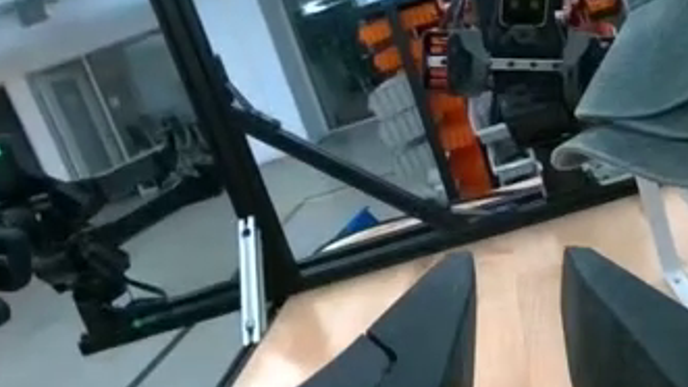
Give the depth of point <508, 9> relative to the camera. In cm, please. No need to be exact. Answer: about 59 centimetres
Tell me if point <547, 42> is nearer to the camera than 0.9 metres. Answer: yes
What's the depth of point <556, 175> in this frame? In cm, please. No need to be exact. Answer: about 75 centimetres
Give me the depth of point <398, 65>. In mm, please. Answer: about 2921 millimetres
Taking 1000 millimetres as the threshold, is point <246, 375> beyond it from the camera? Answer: no
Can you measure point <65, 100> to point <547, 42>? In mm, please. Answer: about 5340 millimetres
